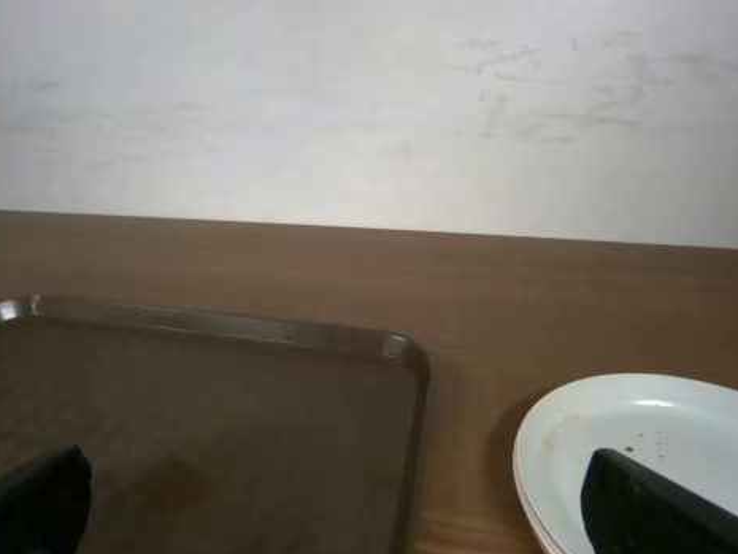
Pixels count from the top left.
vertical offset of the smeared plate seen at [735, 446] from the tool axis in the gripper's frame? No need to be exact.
14 centimetres down
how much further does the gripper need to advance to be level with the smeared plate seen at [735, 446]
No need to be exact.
around 17 centimetres
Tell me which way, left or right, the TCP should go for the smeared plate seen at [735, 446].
right
